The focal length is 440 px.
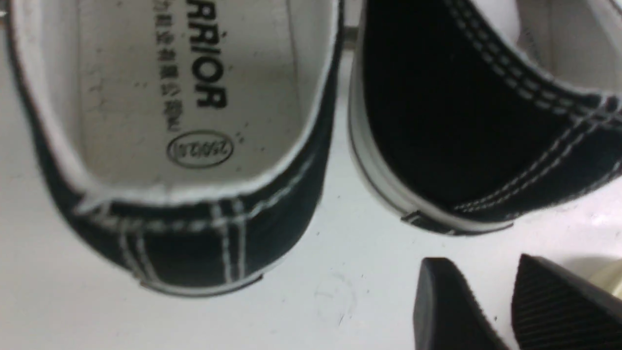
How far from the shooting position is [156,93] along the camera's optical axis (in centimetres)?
12.1

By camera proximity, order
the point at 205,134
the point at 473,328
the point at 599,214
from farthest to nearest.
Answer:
the point at 599,214, the point at 205,134, the point at 473,328

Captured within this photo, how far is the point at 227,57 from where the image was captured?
0.127m

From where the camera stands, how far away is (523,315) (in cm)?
10.9

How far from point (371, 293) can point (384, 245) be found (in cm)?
2.5

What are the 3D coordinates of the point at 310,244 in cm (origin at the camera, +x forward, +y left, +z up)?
(21.6, 0.0, -3.4)

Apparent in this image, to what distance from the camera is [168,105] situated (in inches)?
4.75

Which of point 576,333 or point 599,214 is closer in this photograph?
point 576,333

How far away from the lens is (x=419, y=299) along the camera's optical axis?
0.371 ft

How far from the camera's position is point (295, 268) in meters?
0.211

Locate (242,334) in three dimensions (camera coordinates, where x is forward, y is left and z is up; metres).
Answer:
(0.199, 0.031, -0.072)

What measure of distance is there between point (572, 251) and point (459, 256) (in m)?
0.065

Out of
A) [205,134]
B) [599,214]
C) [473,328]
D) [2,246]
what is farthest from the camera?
[599,214]

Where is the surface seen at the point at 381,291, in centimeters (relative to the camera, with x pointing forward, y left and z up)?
(21.5, -3.4, -5.7)

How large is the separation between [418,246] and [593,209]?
0.106m

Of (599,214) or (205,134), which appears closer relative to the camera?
(205,134)

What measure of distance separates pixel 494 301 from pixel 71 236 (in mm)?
204

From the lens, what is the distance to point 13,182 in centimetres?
20.0

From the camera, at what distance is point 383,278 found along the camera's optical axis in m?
0.217

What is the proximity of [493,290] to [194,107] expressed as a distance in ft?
0.588

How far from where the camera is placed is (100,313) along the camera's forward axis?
0.632 feet

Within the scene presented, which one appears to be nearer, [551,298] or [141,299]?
[551,298]

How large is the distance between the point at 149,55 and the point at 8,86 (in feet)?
0.430
